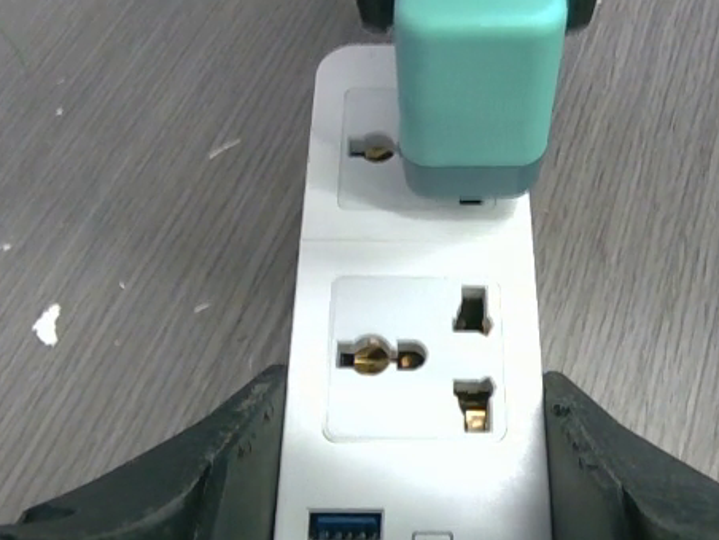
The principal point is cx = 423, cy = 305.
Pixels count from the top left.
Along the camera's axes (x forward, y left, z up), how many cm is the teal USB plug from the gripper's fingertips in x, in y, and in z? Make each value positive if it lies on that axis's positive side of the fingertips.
(-5.1, -1.0, 6.1)
